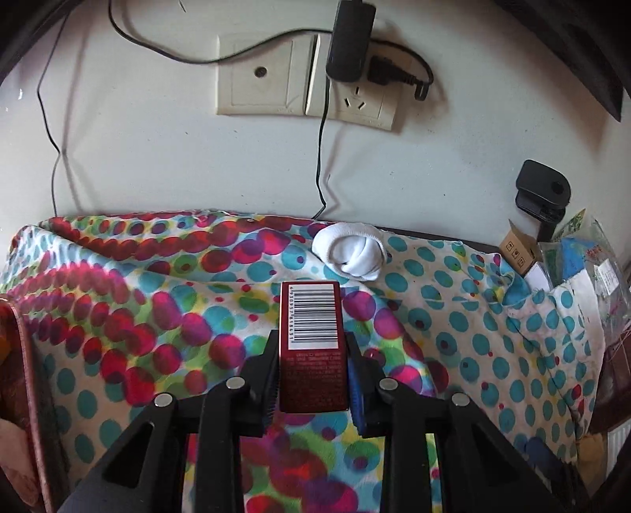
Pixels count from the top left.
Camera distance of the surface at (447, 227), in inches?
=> 11.7
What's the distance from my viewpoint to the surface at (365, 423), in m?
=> 0.066
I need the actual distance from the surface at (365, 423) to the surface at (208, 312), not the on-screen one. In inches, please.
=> 5.4
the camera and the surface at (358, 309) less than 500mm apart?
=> Yes
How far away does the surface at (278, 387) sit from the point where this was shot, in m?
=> 0.091
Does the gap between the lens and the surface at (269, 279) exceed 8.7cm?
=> Yes
